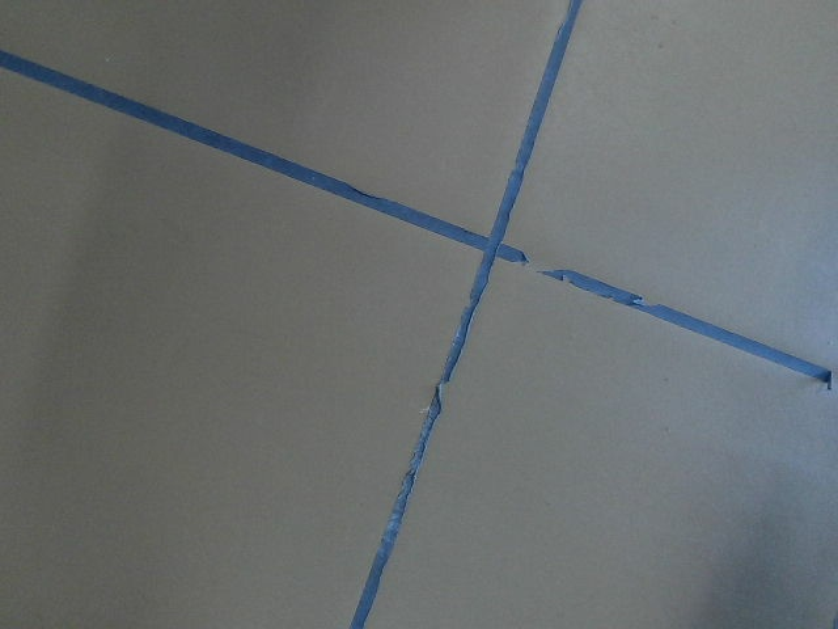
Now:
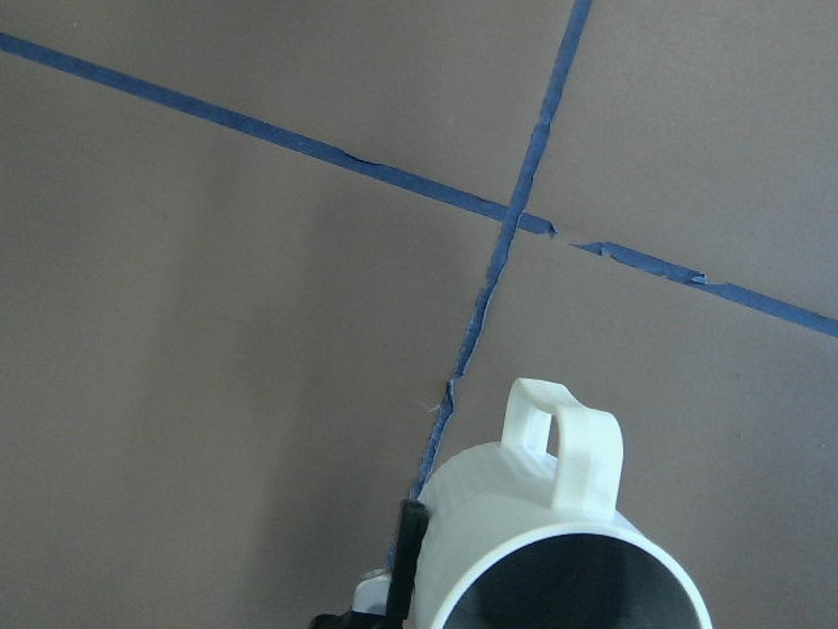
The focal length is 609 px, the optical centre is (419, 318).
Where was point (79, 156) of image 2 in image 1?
[105, 180]
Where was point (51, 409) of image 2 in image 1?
[71, 415]
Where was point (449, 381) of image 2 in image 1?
[438, 386]
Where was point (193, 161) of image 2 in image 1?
[214, 189]
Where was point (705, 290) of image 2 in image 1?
[642, 310]
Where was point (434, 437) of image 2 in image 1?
[424, 434]
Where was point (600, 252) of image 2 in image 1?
[561, 278]
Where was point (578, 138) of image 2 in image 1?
[545, 183]
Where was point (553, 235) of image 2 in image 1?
[524, 263]
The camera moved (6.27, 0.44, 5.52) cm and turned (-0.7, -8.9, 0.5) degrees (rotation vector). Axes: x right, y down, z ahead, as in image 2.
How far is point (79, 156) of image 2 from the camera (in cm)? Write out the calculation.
Match in image 1: (105, 180)
Lens distortion: small
Without the rotation = (105, 180) rotated by (0.7, 8.9, -0.5) degrees = (215, 183)
Shift in x = 215 - 79 = 136 px
Pixels from centre = 215 - 419 = -204 px
Depth = (focal length * move right - pixels from centre * move ahead) / shift = (609 * 6.27 - (-204) * 5.52) / 136 = (3818.43 - (-1126.08)) / 136 = 4944.51 / 136 = 36.4 cm
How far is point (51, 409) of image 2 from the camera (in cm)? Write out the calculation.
Match in image 1: (71, 415)
Lens distortion: small
Without the rotation = (71, 415) rotated by (0.7, 8.9, -0.5) degrees = (188, 403)
Shift in x = 188 - 51 = 137 px
Pixels from centre = 188 - 419 = -231 px
Depth = (focal length * move right - pixels from centre * move ahead) / shift = (609 * 6.27 - (-231) * 5.52) / 137 = (3818.43 - (-1275.12)) / 137 = 5093.55 / 137 = 37.2 cm
